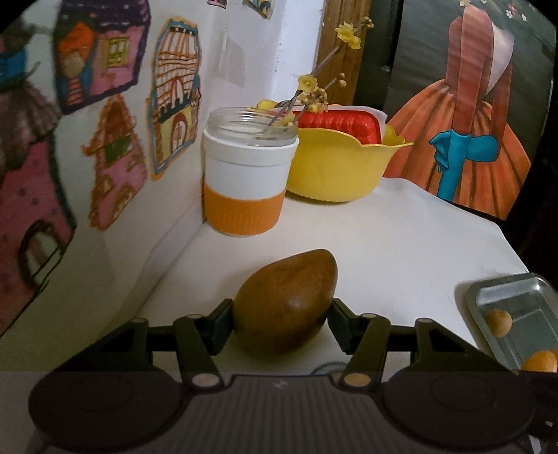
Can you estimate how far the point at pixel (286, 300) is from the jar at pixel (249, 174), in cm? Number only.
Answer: 11.6
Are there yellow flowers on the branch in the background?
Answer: Yes, there are.
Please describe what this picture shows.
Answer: A black gripper is positioned around a glossy brown, rounded object on a white surface, with a jar, a yellow bowl holding something red, and a grey dish nearby.
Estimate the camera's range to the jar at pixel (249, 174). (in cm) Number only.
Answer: 20.0
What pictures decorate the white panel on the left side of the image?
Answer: Colorful, whimsical buildings
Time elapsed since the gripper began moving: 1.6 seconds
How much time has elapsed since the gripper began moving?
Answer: The elapsed time is 1.6 seconds.
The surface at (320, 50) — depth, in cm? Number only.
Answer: 34.5
